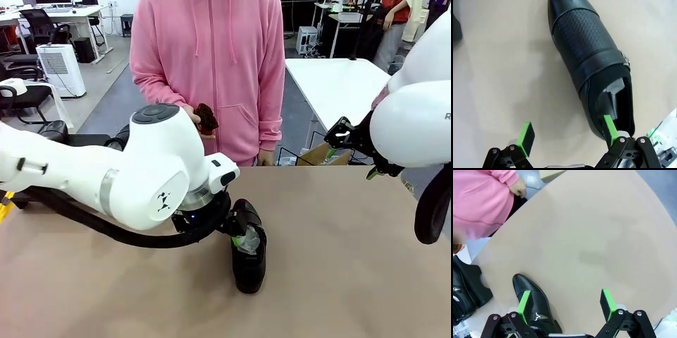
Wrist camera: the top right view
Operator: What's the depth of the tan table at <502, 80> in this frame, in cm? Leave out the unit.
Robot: 19.9
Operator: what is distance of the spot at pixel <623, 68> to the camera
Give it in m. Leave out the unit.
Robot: 0.141
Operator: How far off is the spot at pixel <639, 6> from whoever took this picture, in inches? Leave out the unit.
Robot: 8.7
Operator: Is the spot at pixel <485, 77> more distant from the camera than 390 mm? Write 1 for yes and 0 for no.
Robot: 0
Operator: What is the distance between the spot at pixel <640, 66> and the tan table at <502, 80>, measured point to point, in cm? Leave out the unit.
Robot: 28.1
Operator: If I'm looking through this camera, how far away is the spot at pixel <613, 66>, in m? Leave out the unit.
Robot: 0.138
